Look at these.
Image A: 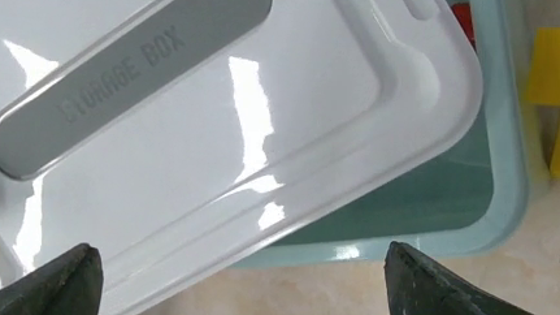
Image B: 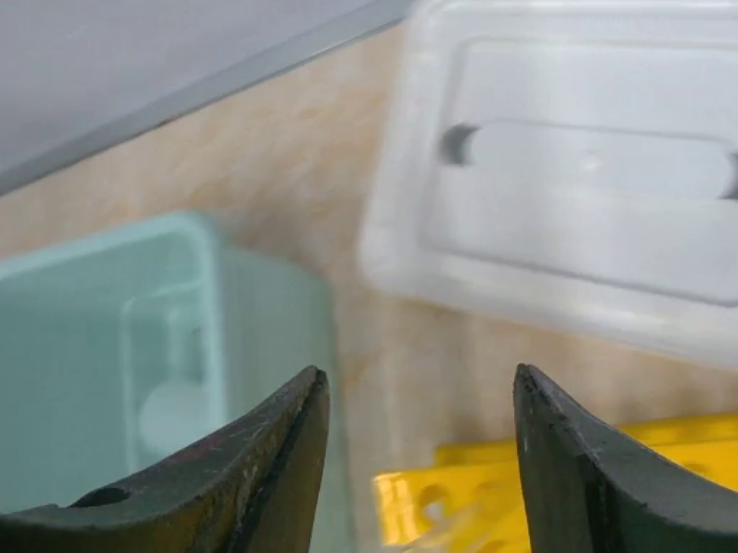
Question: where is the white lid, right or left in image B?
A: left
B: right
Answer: B

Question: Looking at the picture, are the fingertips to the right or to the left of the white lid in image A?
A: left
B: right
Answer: B

